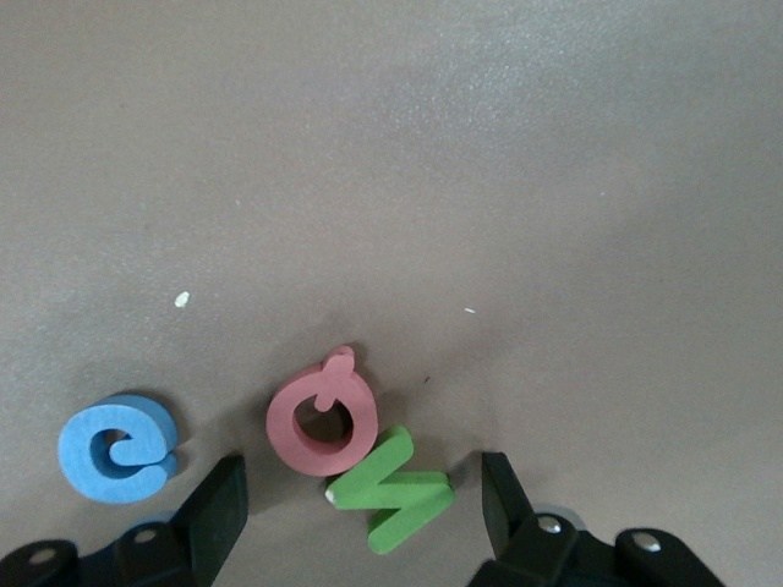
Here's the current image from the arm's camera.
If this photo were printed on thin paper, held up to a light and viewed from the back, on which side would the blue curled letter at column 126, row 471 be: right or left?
Right.

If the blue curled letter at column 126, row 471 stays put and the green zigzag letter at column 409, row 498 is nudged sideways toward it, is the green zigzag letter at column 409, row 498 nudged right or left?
Left.

